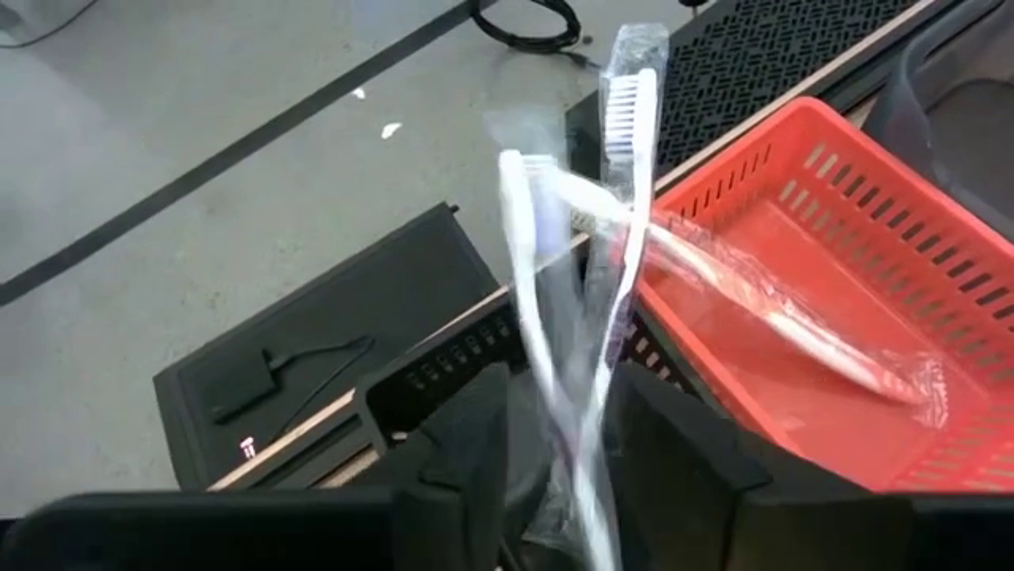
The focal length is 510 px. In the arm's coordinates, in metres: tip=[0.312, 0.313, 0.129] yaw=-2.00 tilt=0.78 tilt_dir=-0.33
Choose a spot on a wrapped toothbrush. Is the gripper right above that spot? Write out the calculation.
Wrapped toothbrush: pixel (555, 349)
Spot straight below the gripper: (563, 434)
Offset right in the picture ~ -0.002 m
Offset up in the picture ~ 0.028 m
Picture right, in the arm's axes = (cos(yaw), sin(yaw)) = (cos(-2.00), sin(-2.00)) = (-0.416, -0.909)
Picture up, in the arm's axes = (-sin(yaw), cos(yaw)) = (0.909, -0.416)
Move = offset right * picture right + offset up * picture up = -0.002 * (-0.416, -0.909) + 0.028 * (0.909, -0.416) = (0.026, -0.010) m
Target = tip + move = (0.312, 0.313) + (0.026, -0.010) = (0.338, 0.303) m
Length of the move = sqrt(0.026**2 + (-0.010)**2) = 0.028 m
Lined up (within 0.02 m)? 0.028 >= 0.02, so no
